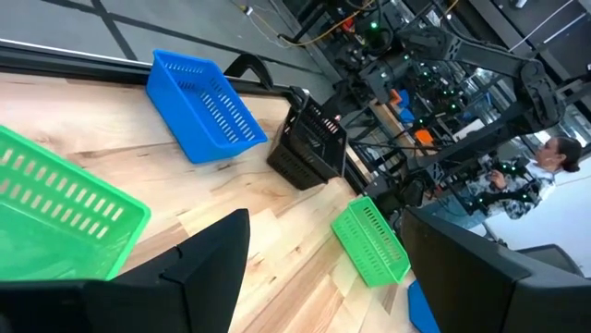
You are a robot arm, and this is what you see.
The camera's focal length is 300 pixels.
[request] Any idea how wide the green basket at (374, 249) is? Measure in millimeters. A rough figure will do.
[reply] 143 mm
[request] Which is more close to camera, the blue basket at (175, 91) or the green basket at (374, 249)?
[reply] The blue basket
